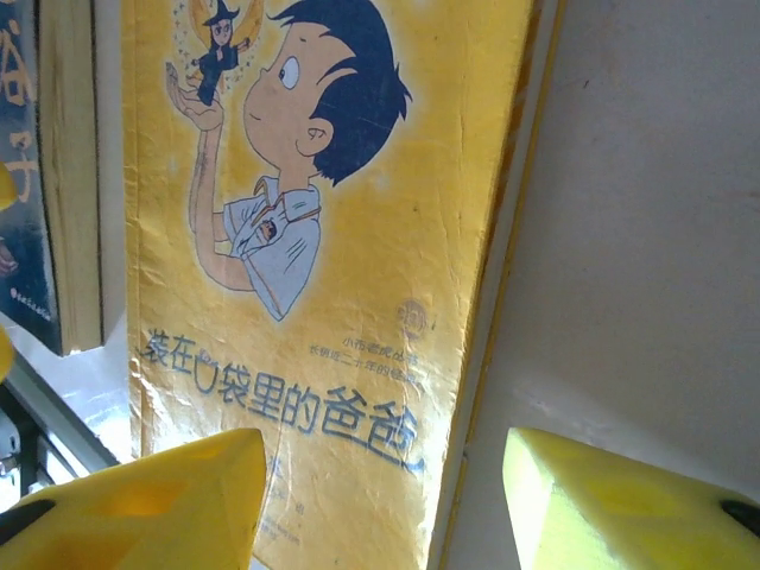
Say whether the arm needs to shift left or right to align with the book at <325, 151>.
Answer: left
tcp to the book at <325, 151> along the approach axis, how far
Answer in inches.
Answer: 1.9 inches
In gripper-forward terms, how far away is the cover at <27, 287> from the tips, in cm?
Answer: 13.0 centimetres
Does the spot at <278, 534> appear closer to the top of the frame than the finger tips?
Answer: no
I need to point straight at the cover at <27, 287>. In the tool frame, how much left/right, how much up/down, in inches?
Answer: left: 6.8 inches, down: 1.2 inches
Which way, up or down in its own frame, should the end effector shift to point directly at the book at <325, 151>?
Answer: up
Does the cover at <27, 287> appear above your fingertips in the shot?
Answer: yes
